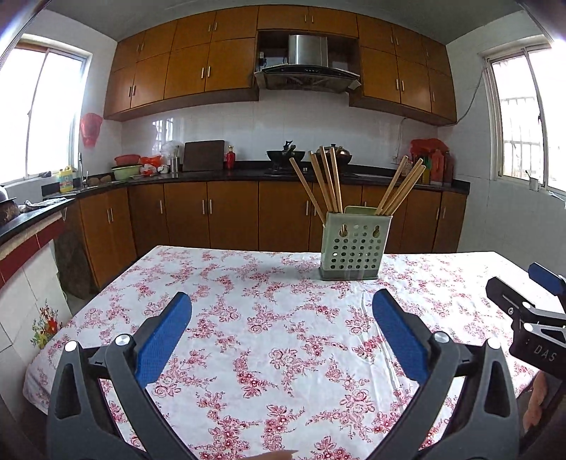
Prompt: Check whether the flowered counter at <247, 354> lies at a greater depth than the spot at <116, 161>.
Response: No.

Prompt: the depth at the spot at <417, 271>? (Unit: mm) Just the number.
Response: 454

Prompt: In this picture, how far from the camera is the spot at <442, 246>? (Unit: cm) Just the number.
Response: 162.3

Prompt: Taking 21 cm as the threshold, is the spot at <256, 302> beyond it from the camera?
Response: Yes.

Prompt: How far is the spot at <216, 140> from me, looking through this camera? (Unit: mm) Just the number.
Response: 1866

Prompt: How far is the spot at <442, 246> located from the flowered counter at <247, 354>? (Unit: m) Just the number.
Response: 2.053

